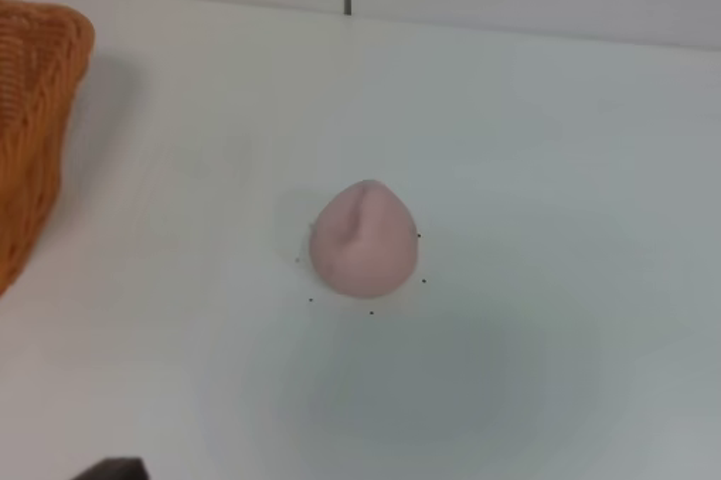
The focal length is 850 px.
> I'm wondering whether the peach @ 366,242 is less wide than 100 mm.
yes
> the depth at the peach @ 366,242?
The peach @ 366,242 lies at roughly 46.1 cm from the camera.
